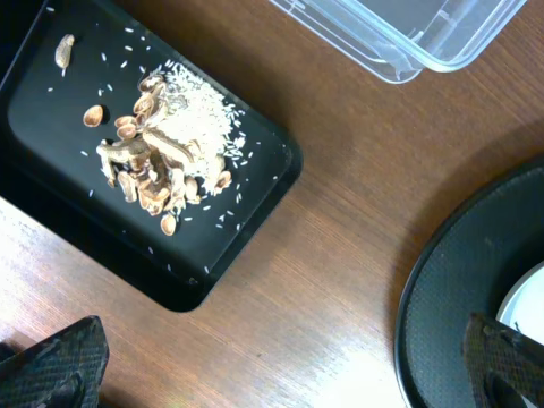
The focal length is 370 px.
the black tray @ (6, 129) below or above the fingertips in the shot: above
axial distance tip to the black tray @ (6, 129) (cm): 26.0
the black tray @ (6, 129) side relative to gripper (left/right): left
